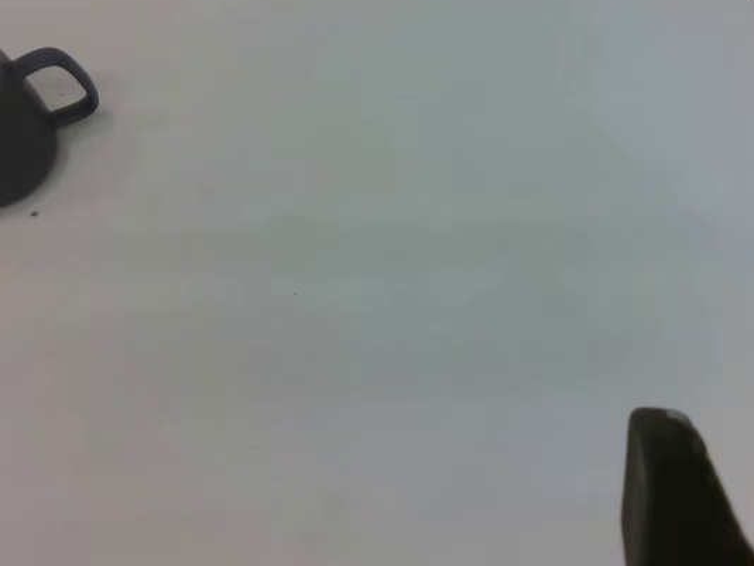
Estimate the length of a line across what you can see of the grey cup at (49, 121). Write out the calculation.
Actual size ≈ 8.3 cm
Edge pixels: (49, 48), (49, 175)
Size in the image = 175 − 48 = 127 px
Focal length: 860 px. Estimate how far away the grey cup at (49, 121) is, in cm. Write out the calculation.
Distance = focal length × actual size / size in the image = 860 × 8.3 / 127 = 56.2 cm
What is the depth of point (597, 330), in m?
0.51
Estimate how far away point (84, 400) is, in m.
0.49
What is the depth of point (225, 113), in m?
0.60
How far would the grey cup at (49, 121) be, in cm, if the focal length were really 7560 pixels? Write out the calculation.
Distance = focal length × actual size / size in the image = 7560 × 8.3 / 127 = 494.1 cm
